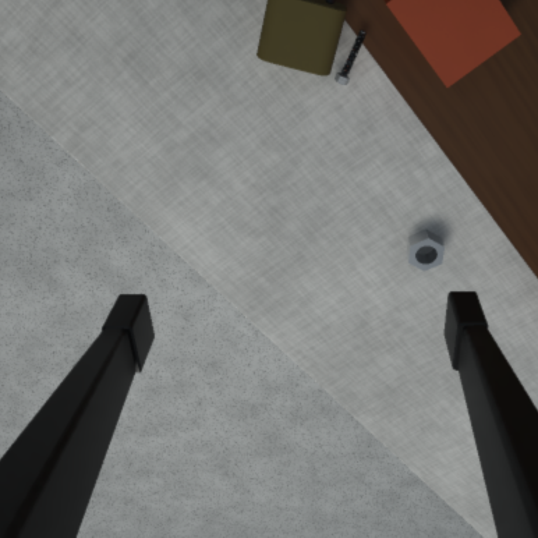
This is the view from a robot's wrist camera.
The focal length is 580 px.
Should the TCP slide left or right to align with the bolt at <350, 59>?
right
Q: fingertip offset to the spot at <424, 374> in gripper frame, in centimeters? Positive means right and down and forward.
7, 18, 16
Estimate the gripper-frame move that brings the fingertips to the block at <450, 11>. (Unit: centimeters) Count right and down and forward as positive.
6, -6, 13
Say whether I should move up or down, in my camera's view, to point at the bolt at <350, 59>.
up
You're trying to reach the nut at <425, 258>. Move left or right?
right
How far does the TCP still need to travel forward to reach the level of the nut at <425, 258>, in centimeters?
15
